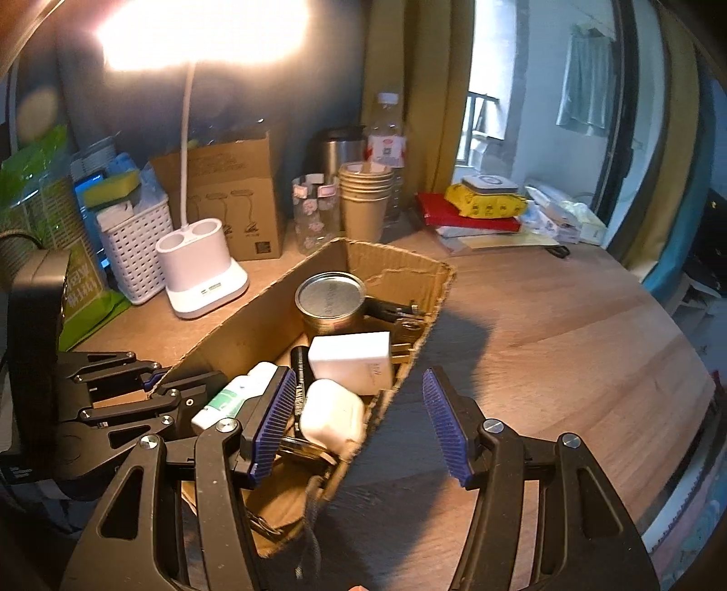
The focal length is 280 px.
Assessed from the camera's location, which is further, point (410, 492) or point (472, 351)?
point (472, 351)

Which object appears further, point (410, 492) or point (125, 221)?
point (125, 221)

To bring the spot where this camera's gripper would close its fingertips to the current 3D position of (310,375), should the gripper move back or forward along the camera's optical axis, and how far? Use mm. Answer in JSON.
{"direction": "forward", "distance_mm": 87}

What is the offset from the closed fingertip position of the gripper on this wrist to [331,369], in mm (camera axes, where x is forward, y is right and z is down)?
(66, -21, 15)

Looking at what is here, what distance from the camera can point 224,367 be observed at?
0.194m

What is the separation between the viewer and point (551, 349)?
259 millimetres

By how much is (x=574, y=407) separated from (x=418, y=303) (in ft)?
0.663

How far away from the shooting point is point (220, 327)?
18.6 cm

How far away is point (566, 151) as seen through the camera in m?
1.650

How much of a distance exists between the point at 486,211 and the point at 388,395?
38.7 cm

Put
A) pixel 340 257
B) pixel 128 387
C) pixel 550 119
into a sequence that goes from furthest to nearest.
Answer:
pixel 550 119, pixel 340 257, pixel 128 387

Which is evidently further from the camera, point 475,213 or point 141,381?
point 475,213

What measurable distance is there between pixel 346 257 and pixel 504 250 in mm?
283

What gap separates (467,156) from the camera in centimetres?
201.8

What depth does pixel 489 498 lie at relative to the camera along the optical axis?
5.0cm

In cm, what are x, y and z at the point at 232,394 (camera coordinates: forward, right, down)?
(16.7, -8.5, 6.5)

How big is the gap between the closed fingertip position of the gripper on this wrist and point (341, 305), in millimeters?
93

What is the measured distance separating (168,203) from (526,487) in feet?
1.628

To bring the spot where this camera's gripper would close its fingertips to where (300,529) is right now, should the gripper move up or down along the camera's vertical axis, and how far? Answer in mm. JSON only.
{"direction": "down", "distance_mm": 66}

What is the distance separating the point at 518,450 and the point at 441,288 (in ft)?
0.690

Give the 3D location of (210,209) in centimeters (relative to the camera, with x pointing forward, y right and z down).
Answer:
(32.4, -19.8, -11.7)

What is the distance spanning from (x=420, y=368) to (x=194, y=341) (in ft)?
0.761

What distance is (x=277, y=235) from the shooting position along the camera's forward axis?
1.200 ft

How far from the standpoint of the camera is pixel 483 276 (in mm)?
363

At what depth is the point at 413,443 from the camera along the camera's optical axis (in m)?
0.191

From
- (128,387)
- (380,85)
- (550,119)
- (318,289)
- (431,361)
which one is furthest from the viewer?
(550,119)

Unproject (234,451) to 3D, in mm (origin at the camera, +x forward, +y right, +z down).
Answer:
(66, -36, 44)
